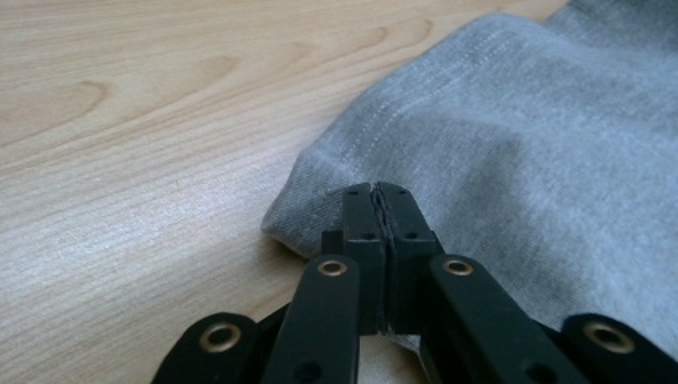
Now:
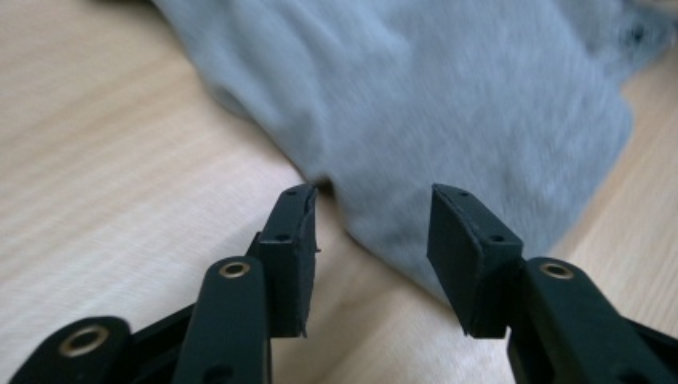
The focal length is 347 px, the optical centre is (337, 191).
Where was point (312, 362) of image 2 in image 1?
out of view
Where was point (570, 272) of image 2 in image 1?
on the gripper
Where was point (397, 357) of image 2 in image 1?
out of view
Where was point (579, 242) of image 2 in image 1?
out of view
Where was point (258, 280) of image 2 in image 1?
on the gripper
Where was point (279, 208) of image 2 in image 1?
on the gripper
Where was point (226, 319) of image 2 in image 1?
on the gripper
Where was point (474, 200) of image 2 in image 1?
on the gripper
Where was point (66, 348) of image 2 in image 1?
on the gripper
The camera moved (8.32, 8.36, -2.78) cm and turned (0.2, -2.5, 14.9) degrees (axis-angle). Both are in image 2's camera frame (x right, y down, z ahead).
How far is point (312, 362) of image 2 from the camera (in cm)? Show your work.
Same point in image 1: out of view, so can't triangulate
Depth ~ 10.7 cm
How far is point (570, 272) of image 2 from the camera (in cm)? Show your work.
Same point in image 1: it moves with the camera, so can't triangulate
Depth ~ 6.6 cm
